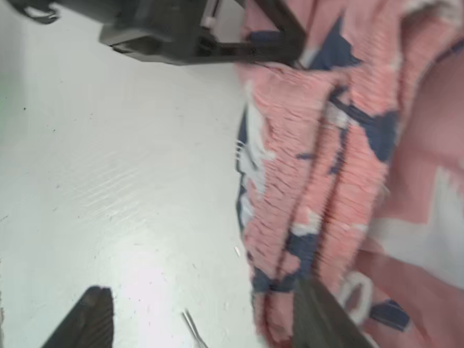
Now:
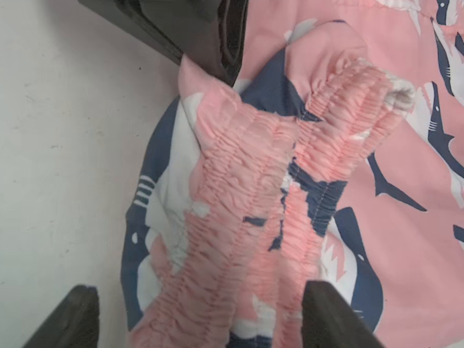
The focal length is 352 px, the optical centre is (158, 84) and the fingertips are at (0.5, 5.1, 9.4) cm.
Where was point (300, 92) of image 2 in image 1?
[351, 42]
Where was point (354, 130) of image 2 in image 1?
[387, 61]
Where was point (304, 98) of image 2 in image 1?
[354, 45]
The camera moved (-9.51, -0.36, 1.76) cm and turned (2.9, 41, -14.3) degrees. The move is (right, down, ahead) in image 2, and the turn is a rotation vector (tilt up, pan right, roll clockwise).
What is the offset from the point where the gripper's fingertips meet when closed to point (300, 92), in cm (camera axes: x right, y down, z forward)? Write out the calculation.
In image 1: (351, 42)
Lens distortion: small
Corrected for the turn = (351, 42) rotated by (-2.9, -41, 14.3) degrees = (85, 77)
Shift in x = 85 − 300 = -215 px
Pixels from centre = 85 − 158 = -73 px
Depth = (focal length × move right − pixels from centre × move ahead) / shift = (352 × (-9.51) − (-73) × 1.76) / (-215) = (-3347.52 − (-128.48)) / (-215) = -3219.04 / (-215) = 15.0 cm
Right of the camera = (x − centre x) × depth / focal length = (300 − 158) × 15.0 / 352 = 6.1 cm
Down from the camera = (y − centre y) × depth / focal length = (92 − 84) × 15.0 / 352 = 0.3 cm
Offset = (right, down, depth) − fingertips = (6.1, 0.3, 15.0) − (0.5, 5.1, 9.4) = (5.6, -4.8, 5.6) cm
Between the fingers? no
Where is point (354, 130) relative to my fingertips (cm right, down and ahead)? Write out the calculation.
In image 1: (387, 61)
Lens distortion: small
Corrected for the turn = (387, 61) rotated by (-2.9, -41, 14.3) degrees = (108, 101)
Shift in x = 108 − 354 = -246 px
Pixels from centre = 108 − 158 = -50 px
Depth = (focal length × move right − pixels from centre × move ahead) / shift = (352 × (-9.51) − (-50) × 1.76) / (-246) = (-3347.52 − (-88)) / (-246) = -3259.52 / (-246) = 13.3 cm
Right of the camera = (x − centre x) × depth / focal length = (354 − 158) × 13.3 / 352 = 7.4 cm
Down from the camera = (y − centre y) × depth / focal length = (130 − 84) × 13.3 / 352 = 1.7 cm
Offset = (right, down, depth) − fingertips = (7.4, 1.7, 13.3) − (0.5, 5.1, 9.4) = (6.9, -3.4, 3.9) cm
Between the fingers? no
